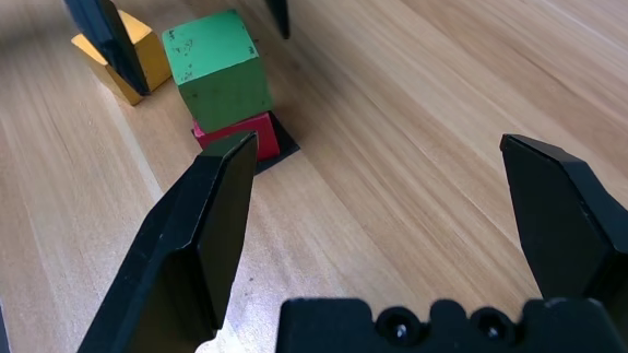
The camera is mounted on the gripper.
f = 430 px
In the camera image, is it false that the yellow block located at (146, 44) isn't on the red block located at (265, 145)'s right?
No
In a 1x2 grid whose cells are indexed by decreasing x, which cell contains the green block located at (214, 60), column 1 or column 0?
Column 1
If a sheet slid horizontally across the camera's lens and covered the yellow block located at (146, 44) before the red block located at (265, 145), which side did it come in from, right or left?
Left
